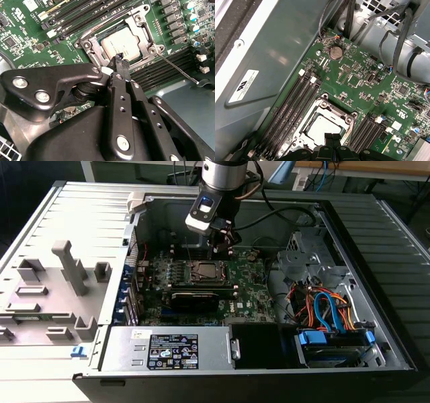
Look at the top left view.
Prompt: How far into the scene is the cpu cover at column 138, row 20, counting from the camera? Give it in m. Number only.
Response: 0.182

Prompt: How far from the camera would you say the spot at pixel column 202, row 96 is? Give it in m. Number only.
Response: 0.202

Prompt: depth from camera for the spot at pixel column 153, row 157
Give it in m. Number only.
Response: 0.073

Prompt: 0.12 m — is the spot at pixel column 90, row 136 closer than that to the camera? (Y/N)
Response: Y.

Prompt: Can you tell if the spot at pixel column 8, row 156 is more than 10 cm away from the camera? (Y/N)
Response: Y.

